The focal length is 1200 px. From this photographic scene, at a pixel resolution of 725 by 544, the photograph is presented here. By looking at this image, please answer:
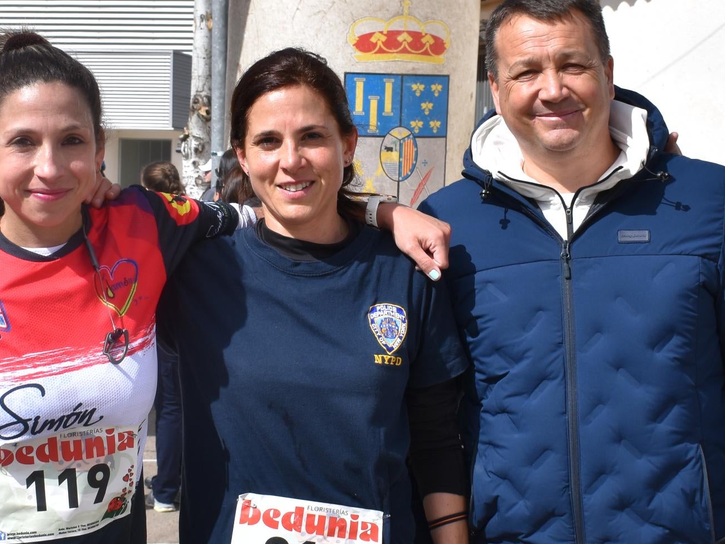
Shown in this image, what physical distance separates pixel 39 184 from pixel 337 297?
0.61 m

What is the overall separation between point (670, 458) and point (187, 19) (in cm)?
3071

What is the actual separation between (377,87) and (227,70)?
0.92m

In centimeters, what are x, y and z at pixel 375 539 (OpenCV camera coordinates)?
(2, 51, 228)

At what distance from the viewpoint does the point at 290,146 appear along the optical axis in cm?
231

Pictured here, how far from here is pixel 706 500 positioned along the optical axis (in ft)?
7.61

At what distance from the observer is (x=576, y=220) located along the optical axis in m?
2.44

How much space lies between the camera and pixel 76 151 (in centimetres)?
231

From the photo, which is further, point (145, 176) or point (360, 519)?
point (145, 176)

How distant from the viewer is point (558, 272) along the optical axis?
7.88 feet

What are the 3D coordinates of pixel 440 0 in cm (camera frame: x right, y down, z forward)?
(33, -116, 513)

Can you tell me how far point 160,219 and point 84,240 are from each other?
16 centimetres

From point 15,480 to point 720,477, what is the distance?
1.35 metres

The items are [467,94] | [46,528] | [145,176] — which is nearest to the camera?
[46,528]

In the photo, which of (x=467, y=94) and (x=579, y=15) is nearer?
(x=579, y=15)

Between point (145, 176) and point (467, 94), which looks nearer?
point (467, 94)

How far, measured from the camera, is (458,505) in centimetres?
243

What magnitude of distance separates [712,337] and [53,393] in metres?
1.27

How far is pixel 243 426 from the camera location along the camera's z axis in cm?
230

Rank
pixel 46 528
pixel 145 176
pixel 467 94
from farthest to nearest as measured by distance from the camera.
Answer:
pixel 145 176 → pixel 467 94 → pixel 46 528

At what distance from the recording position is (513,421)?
239cm

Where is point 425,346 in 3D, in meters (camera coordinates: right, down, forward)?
(0.12, 0.15, 2.39)

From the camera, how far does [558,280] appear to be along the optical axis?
2396mm
